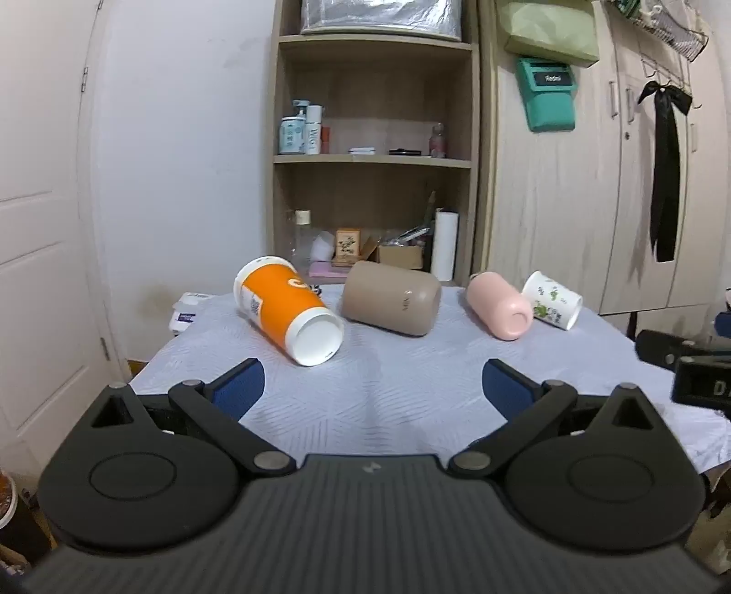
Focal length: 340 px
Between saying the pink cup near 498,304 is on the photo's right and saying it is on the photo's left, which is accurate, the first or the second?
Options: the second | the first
the first
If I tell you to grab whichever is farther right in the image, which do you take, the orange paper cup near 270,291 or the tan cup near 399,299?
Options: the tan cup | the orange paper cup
the tan cup
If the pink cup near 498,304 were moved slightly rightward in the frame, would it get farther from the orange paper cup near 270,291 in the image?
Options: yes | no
yes
